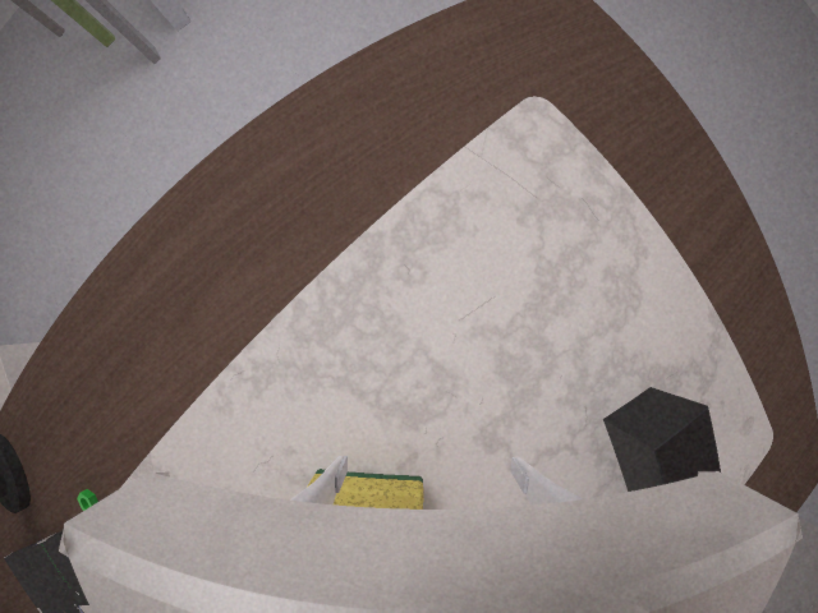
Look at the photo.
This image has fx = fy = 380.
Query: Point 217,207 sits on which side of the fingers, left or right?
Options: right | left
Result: left
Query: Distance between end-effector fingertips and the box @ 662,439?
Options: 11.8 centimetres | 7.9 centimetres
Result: 11.8 centimetres
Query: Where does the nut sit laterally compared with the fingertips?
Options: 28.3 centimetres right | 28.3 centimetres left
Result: 28.3 centimetres left
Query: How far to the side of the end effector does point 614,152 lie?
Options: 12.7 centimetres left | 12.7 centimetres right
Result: 12.7 centimetres right
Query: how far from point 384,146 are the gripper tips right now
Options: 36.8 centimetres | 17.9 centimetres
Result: 17.9 centimetres
